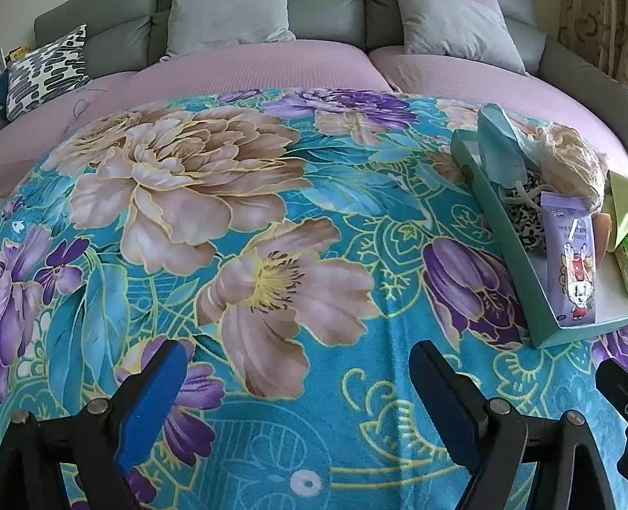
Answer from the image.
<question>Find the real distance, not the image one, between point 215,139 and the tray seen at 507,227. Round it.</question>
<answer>I'd say 30 cm.</answer>
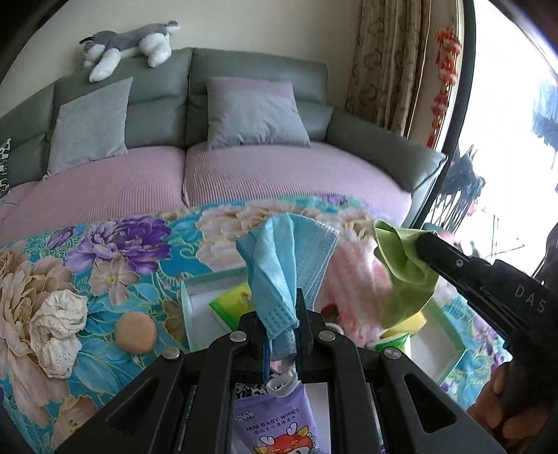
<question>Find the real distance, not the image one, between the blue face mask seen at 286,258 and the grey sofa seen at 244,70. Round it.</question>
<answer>I'd say 106 cm.</answer>
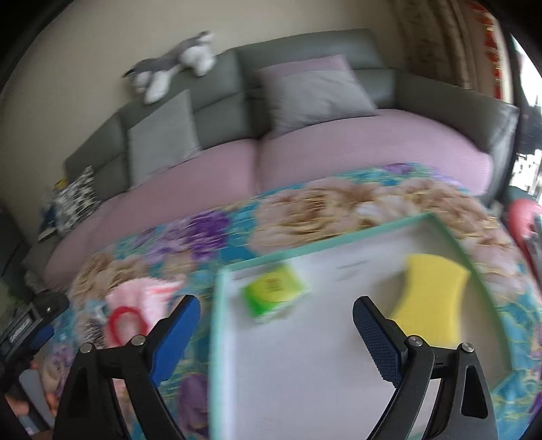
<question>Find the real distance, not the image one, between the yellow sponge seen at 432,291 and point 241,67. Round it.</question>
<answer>I'd say 112 cm.</answer>
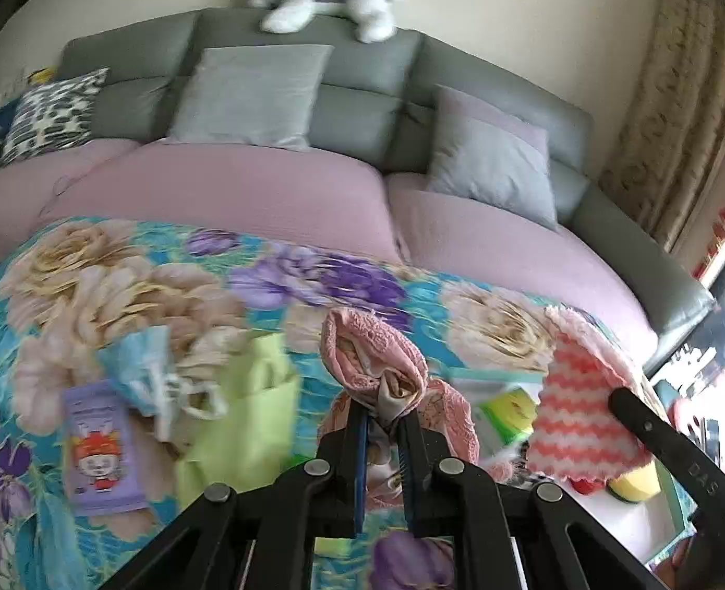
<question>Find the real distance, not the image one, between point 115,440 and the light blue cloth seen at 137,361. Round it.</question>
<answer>I'd say 7 cm.</answer>
